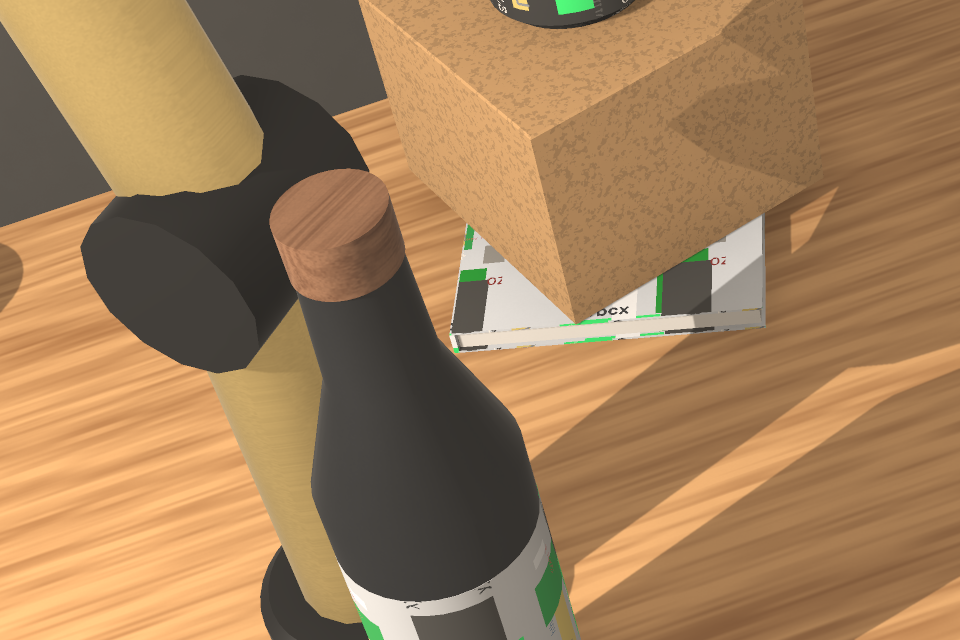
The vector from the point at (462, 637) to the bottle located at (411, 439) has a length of 70 millimetres.
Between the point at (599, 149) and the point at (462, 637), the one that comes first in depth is the point at (462, 637).
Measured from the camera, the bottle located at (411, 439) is 511 millimetres away.
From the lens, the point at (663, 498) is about 700 millimetres away.
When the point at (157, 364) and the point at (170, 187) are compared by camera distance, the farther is the point at (157, 364).
